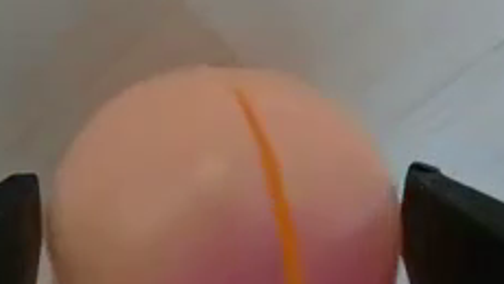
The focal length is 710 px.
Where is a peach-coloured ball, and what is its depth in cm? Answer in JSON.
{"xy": [223, 223], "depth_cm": 8.8}
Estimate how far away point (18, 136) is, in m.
0.119
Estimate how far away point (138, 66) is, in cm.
11.7
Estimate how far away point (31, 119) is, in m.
0.118
